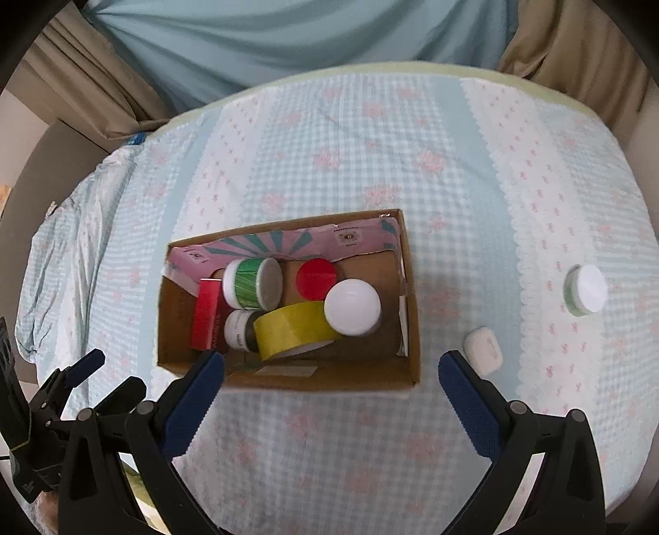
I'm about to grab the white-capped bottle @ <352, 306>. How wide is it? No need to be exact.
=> 5 centimetres
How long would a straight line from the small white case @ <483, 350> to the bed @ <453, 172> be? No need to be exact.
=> 25 centimetres
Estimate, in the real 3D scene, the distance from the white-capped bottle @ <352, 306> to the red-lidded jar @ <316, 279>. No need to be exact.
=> 11 centimetres
